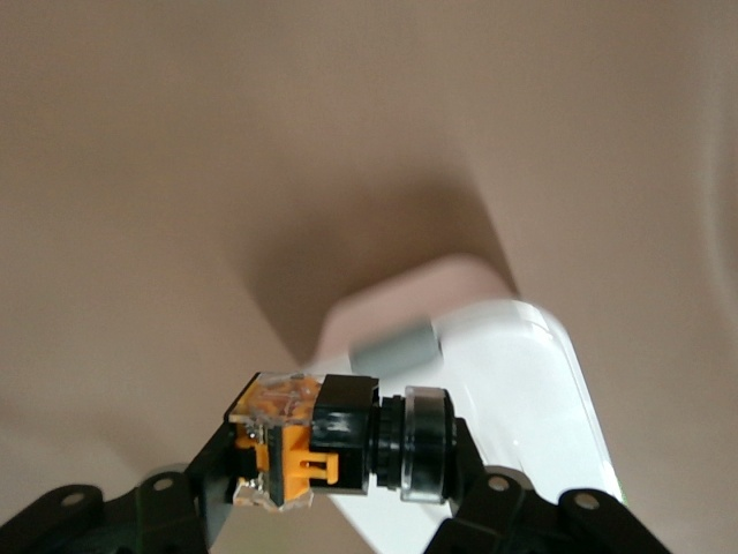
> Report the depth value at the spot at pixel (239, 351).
20 in
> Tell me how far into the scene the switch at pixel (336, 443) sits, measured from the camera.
5 in
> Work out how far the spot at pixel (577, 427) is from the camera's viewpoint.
14 in
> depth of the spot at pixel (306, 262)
18 in
